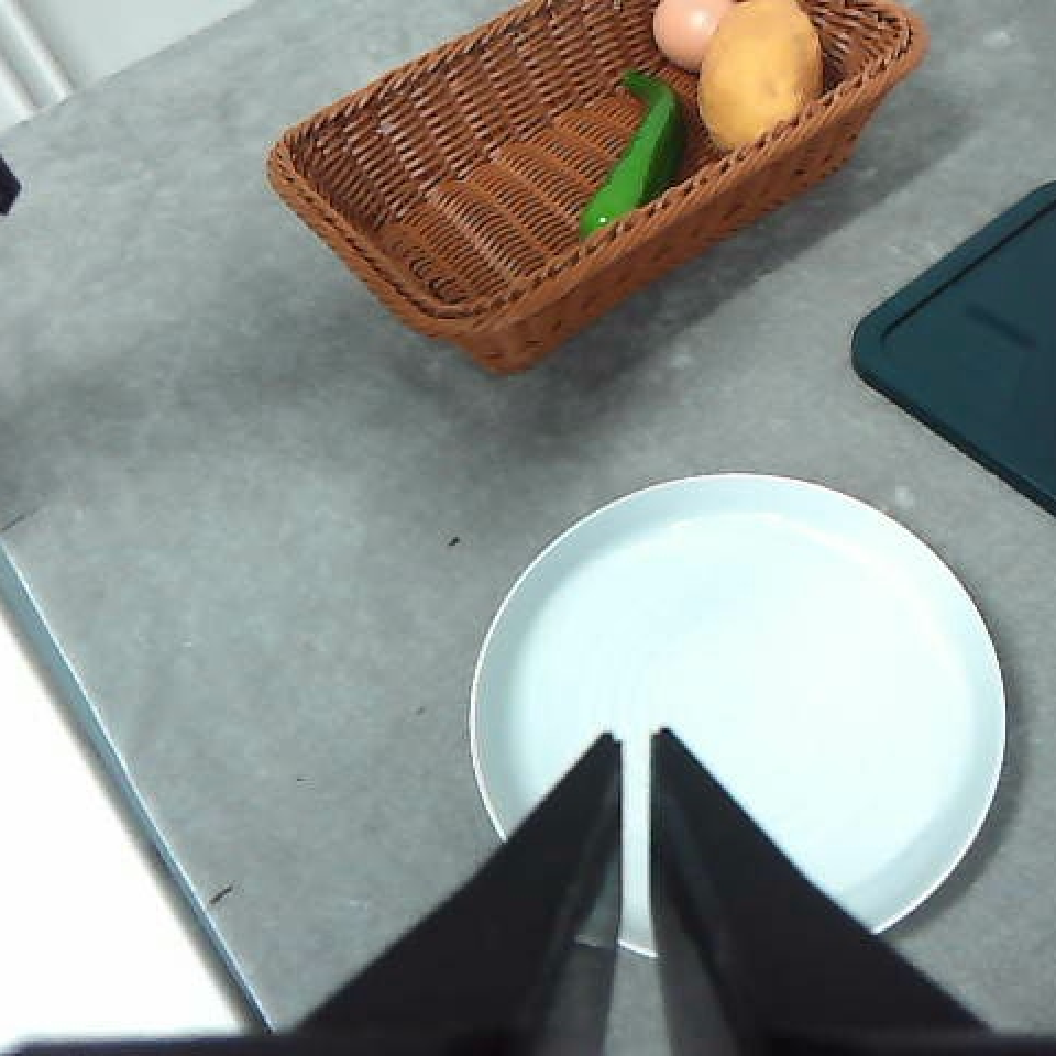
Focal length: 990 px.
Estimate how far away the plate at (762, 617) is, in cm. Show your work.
Physical size: about 18.5 cm
Opposite edges: (472, 736), (1000, 681)
Apparent size = sqrt((1000 - 472)^2 + (736 - 681)^2) = 531 px
Depth = focal length * physical size / apparent size = 990 * 18.5 / 531 = 34.5 cm
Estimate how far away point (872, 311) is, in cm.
46.4
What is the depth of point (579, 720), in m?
0.37
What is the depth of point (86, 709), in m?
0.41
